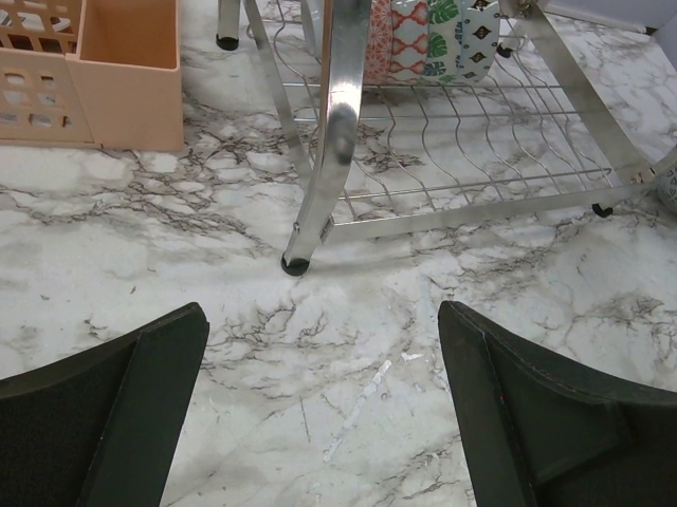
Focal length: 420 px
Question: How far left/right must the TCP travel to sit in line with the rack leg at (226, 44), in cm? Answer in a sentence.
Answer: To line the gripper up with the rack leg at (226, 44), it needs to move 10.9 cm to the left.

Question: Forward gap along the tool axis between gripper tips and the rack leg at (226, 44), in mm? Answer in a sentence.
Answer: Along the tool axis, the rack leg at (226, 44) sits beyond the tool tip by 364 mm.

